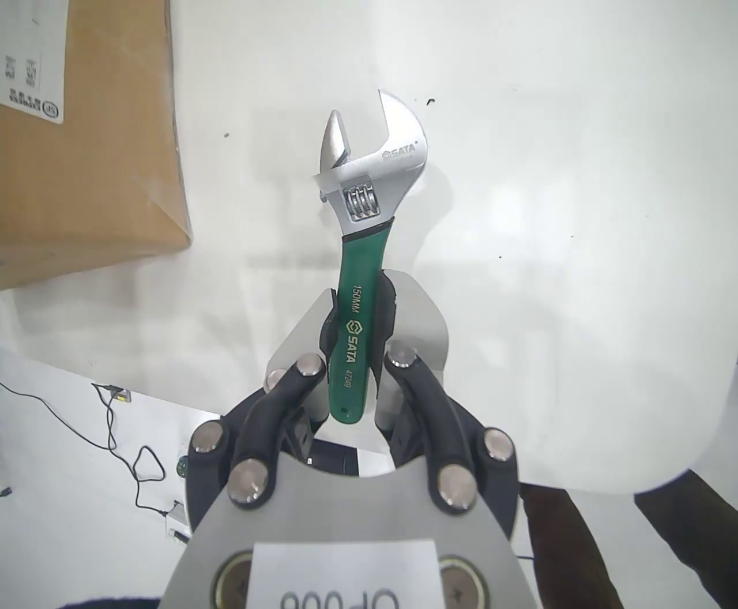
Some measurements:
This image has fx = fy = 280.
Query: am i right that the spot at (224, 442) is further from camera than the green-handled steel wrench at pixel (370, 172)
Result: No.
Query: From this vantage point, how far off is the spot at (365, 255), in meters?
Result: ~0.120 meters.
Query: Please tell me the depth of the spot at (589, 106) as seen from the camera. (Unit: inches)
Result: ~4.7 inches.
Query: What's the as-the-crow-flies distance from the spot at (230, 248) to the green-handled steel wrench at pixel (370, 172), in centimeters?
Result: ~11.9 centimeters.
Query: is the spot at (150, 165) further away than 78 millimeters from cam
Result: Yes.
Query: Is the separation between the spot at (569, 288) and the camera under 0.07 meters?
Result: No.
